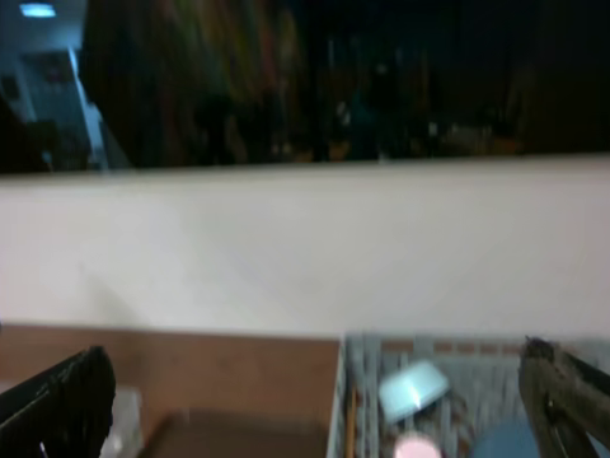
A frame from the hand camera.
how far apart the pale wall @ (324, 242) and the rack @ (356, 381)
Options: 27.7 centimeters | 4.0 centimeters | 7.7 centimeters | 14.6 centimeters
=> 27.7 centimeters
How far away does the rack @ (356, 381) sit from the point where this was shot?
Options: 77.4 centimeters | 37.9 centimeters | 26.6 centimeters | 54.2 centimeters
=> 77.4 centimeters
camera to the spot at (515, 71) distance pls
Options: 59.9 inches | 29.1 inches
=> 29.1 inches
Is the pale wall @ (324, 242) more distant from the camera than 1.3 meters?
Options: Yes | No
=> No
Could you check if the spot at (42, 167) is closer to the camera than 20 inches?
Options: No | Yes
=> No
